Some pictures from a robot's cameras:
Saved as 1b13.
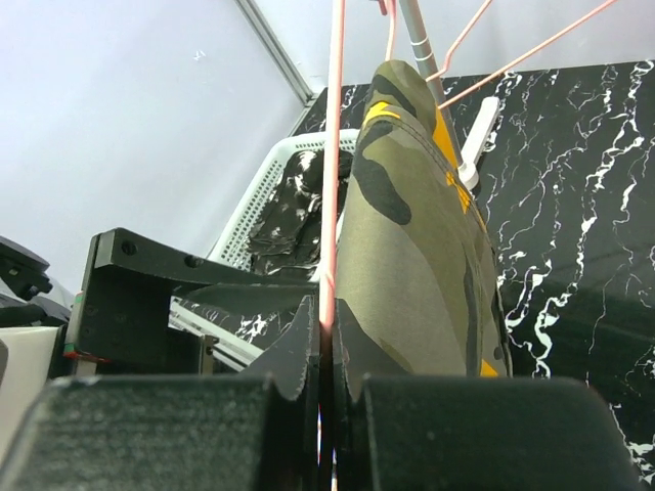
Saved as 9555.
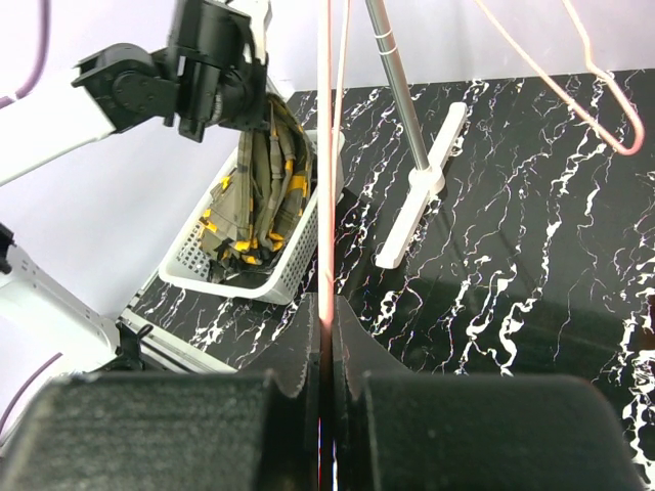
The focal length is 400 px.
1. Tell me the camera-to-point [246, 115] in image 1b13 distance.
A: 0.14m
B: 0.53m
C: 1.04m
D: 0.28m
C
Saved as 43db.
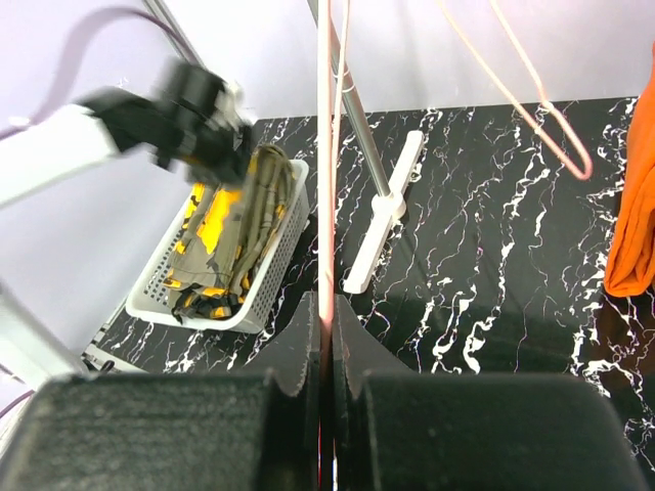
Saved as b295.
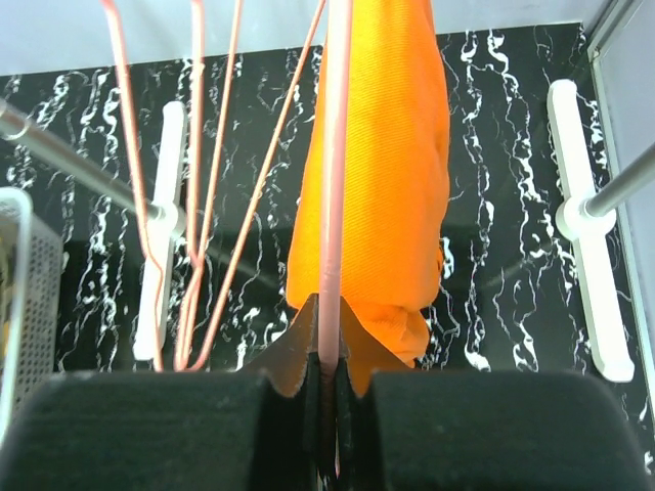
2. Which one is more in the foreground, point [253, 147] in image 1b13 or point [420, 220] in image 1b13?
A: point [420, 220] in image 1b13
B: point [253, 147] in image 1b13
A
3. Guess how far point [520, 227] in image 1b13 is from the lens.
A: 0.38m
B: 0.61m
B
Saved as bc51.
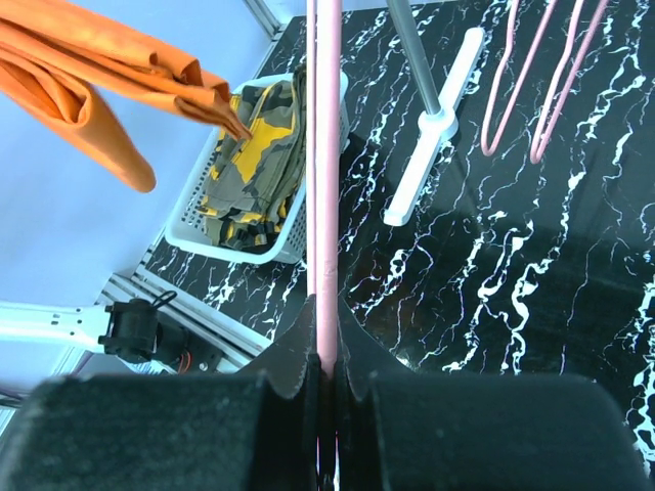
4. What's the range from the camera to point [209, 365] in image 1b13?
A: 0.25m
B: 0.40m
A
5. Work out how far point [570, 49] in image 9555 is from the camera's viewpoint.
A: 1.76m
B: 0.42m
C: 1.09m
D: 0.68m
D
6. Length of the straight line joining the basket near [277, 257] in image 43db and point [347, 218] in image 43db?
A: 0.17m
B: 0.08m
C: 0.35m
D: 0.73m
A
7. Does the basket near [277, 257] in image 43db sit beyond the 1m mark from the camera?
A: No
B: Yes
A
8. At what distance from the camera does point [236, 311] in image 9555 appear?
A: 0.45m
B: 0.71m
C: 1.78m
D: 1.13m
B
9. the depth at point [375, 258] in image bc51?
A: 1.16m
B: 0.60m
B
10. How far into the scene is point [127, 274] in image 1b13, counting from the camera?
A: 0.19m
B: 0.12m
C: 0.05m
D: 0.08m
A
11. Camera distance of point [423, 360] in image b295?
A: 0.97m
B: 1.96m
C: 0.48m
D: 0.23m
C
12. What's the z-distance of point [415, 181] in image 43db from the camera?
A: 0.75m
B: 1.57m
A
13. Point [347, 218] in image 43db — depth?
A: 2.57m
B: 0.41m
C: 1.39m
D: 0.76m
D
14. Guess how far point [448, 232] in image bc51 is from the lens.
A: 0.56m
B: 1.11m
A
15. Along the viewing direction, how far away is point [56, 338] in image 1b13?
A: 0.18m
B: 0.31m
A
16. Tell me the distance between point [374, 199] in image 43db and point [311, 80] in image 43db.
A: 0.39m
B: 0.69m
A
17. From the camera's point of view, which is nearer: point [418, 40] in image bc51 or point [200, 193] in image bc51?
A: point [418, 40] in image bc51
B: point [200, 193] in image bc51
A
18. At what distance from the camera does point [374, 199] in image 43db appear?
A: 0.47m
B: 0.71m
B
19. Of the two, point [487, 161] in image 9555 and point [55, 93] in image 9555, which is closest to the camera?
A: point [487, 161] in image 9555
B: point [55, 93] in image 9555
B
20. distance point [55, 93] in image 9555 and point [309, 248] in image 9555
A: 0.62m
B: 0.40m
B
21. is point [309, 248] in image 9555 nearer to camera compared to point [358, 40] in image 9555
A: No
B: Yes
B
